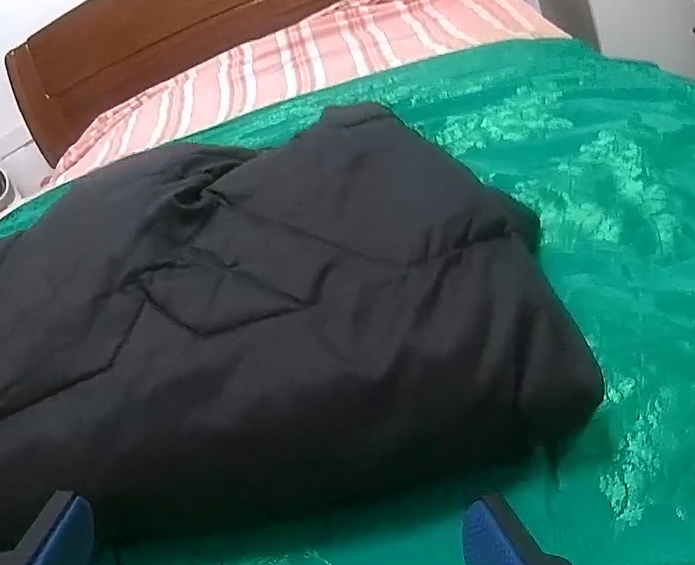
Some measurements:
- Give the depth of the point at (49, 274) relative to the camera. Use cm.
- 22.4 centimeters
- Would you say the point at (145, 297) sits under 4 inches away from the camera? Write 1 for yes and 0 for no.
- 0
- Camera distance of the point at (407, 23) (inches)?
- 60.4 inches
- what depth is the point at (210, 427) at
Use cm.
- 16.8 centimeters
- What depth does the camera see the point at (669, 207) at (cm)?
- 28.5 centimeters
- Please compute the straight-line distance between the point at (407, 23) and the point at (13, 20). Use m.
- 1.715 meters
